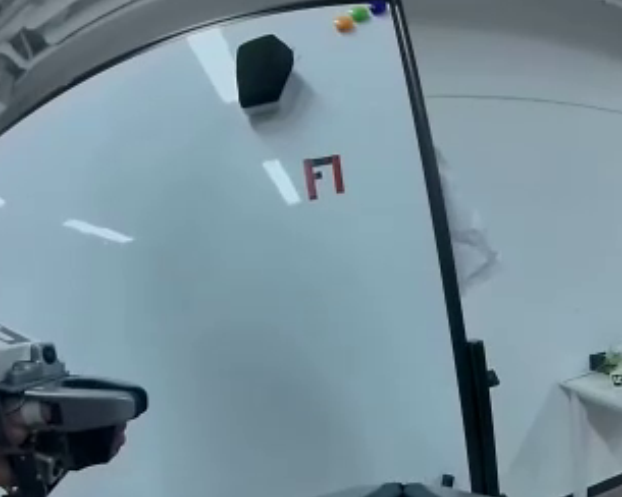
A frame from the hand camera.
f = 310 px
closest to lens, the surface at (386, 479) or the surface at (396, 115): The surface at (386, 479)
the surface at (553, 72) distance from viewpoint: 54.2 inches
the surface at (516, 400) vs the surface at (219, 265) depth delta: 24.0 inches
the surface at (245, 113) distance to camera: 17.9 inches
